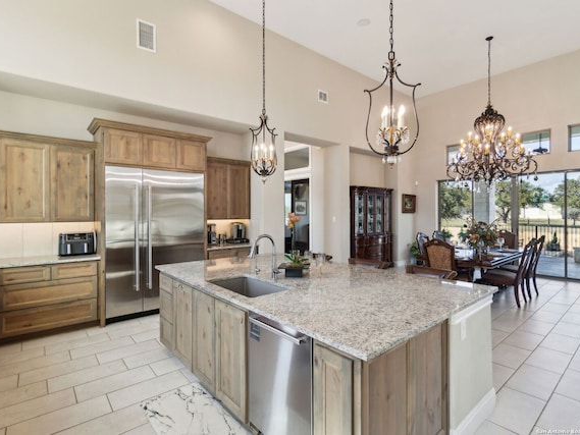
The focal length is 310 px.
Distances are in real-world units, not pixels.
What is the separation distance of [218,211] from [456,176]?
641 cm

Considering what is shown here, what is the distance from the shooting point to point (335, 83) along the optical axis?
6.75m

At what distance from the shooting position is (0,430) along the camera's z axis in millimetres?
2171

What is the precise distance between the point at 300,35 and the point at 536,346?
235 inches

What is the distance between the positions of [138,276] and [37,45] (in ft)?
9.74

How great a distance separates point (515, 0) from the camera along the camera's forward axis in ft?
15.4

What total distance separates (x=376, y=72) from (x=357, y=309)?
22.9 ft

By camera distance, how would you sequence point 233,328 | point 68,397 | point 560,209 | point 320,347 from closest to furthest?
point 320,347 → point 233,328 → point 68,397 → point 560,209

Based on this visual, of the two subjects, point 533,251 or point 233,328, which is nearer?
point 233,328

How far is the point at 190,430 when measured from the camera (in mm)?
2141

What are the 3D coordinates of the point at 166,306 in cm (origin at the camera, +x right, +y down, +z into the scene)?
(-126, 91, 316)

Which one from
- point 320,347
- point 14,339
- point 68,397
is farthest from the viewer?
point 14,339

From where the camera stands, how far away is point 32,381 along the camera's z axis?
280 cm

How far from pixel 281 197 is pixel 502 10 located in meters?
4.79

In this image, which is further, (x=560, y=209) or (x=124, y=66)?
(x=560, y=209)

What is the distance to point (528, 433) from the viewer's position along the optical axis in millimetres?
2048

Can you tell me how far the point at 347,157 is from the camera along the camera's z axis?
7023mm

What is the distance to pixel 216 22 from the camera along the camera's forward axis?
4904 millimetres

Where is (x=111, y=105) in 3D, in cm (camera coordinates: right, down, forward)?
(-248, -156, 434)

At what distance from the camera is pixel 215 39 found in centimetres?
490

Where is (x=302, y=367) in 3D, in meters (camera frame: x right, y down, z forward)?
(0.07, 0.80, 1.63)

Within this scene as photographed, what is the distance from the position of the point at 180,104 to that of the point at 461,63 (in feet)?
20.0

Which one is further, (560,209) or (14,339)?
(560,209)
